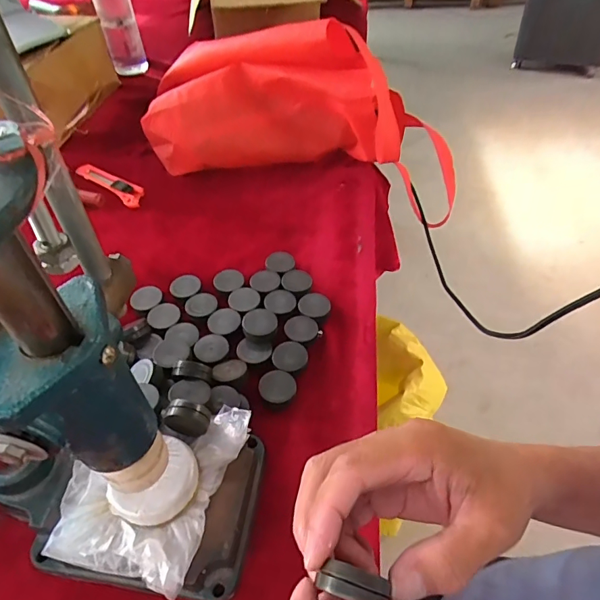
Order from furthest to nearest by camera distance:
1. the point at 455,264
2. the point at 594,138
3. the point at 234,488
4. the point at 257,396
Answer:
1. the point at 594,138
2. the point at 455,264
3. the point at 257,396
4. the point at 234,488

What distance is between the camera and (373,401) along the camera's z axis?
382 millimetres

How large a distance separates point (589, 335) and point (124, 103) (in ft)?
4.21

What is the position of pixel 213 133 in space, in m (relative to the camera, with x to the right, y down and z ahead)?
(-0.113, -0.219, 0.578)

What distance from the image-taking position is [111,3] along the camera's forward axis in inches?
29.23

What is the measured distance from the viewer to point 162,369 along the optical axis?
0.38 meters

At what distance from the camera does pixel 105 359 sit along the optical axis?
18.7 centimetres

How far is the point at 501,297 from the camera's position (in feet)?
4.58

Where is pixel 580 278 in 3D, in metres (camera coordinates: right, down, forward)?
(0.951, -0.072, 1.491)

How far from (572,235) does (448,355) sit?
776mm

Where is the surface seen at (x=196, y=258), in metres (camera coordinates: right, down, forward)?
(-0.118, -0.047, 0.501)

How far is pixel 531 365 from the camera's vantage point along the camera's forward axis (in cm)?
119.4

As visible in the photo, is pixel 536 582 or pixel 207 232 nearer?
pixel 536 582

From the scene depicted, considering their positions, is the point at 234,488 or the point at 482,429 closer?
the point at 234,488

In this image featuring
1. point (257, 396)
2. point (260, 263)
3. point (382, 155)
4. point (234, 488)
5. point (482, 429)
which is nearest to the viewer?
point (234, 488)

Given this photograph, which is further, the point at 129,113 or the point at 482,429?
the point at 482,429

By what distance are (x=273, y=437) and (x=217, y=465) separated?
62 mm

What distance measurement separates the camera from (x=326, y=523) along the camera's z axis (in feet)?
0.67

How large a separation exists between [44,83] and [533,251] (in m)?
1.48

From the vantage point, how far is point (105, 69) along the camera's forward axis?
2.418 feet

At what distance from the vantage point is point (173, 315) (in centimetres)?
44.2

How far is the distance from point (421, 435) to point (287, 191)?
412mm

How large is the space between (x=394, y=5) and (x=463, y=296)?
195.1cm
